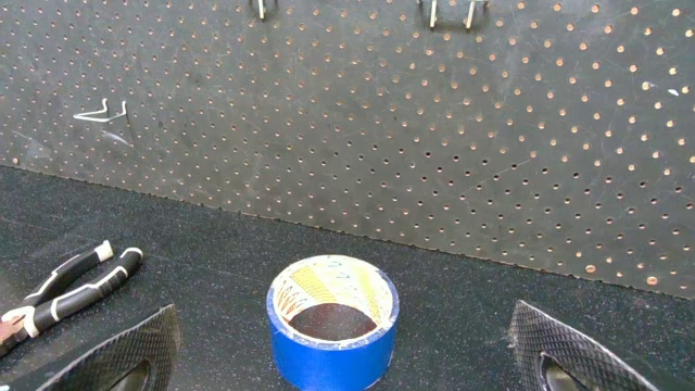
Distance from the claw tips to the pliers is estimated at 0.304 metres.
Seen from the wrist camera, the blue tape roll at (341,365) is offset from the fingertips by 0.004 metres to the left.
Seen from the wrist camera, the blue tape roll sits off the gripper axis vertically, at 0.125 metres down.
The gripper's remaining advance to be level with the blue tape roll is 0.074 metres.
